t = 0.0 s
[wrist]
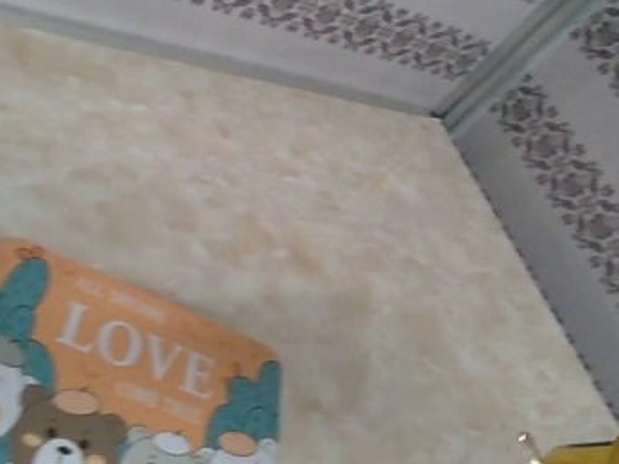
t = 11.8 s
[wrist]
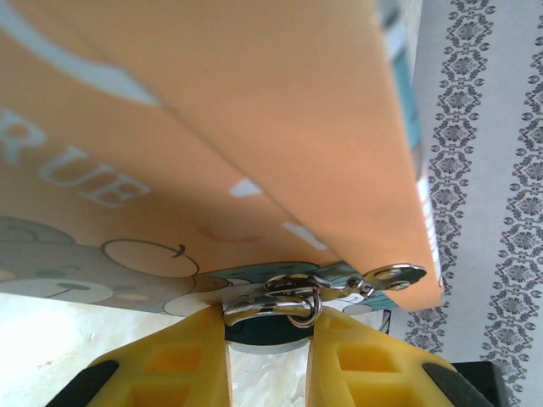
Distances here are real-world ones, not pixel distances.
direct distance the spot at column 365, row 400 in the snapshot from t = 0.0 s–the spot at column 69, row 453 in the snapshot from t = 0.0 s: 11 inches
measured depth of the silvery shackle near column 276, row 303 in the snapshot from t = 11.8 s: 3 inches
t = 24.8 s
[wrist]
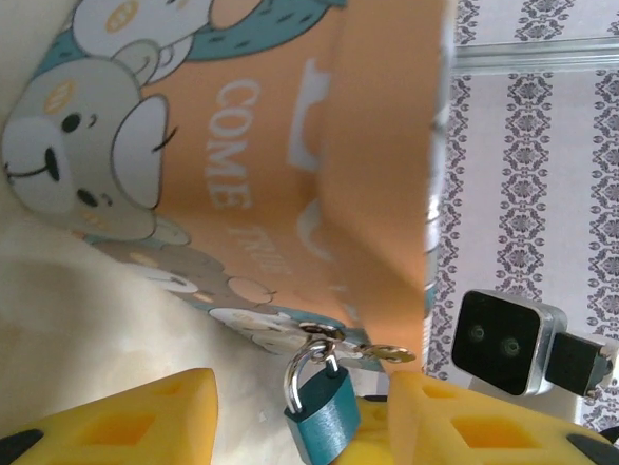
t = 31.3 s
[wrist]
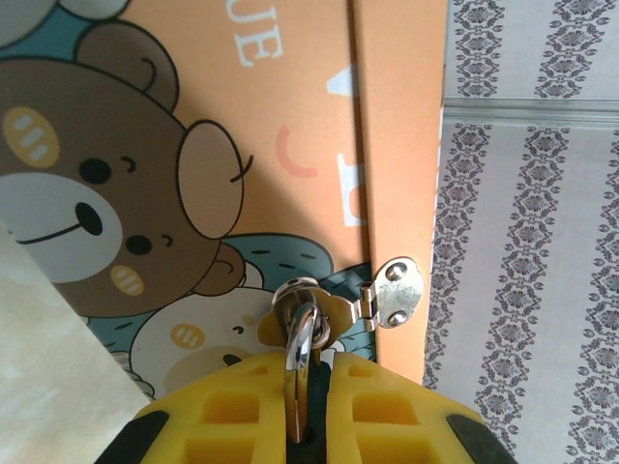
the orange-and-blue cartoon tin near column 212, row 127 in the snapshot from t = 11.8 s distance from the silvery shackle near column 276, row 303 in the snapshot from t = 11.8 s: 2 inches
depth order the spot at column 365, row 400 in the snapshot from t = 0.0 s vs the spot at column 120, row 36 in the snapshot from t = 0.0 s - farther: the spot at column 120, row 36 in the snapshot from t = 0.0 s
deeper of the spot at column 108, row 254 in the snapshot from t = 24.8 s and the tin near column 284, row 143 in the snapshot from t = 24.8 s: the spot at column 108, row 254 in the snapshot from t = 24.8 s
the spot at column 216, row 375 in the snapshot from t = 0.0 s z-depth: 15 inches
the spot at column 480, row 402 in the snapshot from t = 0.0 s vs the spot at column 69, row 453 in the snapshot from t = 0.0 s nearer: the spot at column 69, row 453 in the snapshot from t = 0.0 s
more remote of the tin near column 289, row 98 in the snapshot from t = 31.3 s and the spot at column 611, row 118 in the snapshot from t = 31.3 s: the spot at column 611, row 118 in the snapshot from t = 31.3 s
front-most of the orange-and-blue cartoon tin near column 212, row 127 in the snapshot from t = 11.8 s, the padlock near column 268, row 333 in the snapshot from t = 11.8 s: the orange-and-blue cartoon tin
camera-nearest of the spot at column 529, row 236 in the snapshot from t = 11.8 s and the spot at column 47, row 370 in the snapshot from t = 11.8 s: the spot at column 47, row 370 in the snapshot from t = 11.8 s
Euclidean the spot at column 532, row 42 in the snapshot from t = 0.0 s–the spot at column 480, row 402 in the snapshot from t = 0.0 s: 19 inches
